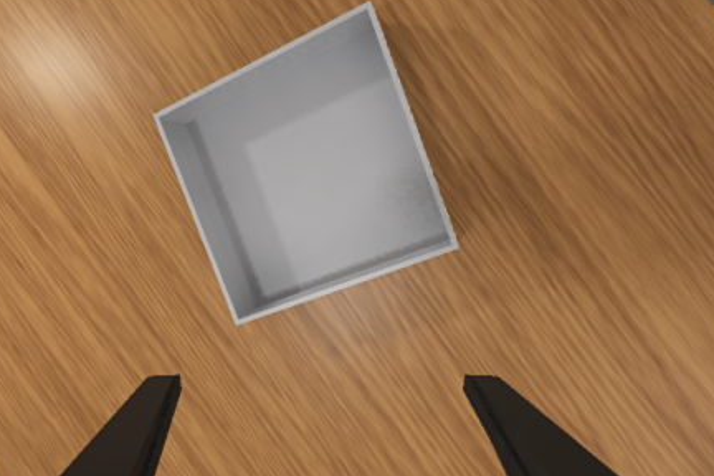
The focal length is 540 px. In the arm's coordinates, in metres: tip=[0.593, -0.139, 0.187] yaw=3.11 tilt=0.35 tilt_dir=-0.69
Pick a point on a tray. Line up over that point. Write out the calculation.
Tray: at (308, 171)
Going straight down, the gripper lands at: (391, 272)
Offset right in the image ≈ -0.053 m
Offset up in the image ≈ 0.061 m
Image right, in the arm's axes = (cos(yaw), sin(yaw)) = (cos(3.11), sin(3.11)) = (-1.000, 0.032)
Image up, in the arm's axes = (-sin(yaw), cos(yaw)) = (-0.032, -1.000)
Move = offset right * image right + offset up * image up = -0.053 * (-1.000, 0.032) + 0.061 * (-0.032, -1.000) = (0.051, -0.063) m
New position = tip + move = (0.593, -0.139) + (0.051, -0.063) = (0.644, -0.202) m
Length of the move = sqrt(0.051^2 + (-0.063)^2) = 0.081 m
Lined up before the move (within 0.02 m)? 0.081 >= 0.02, so no
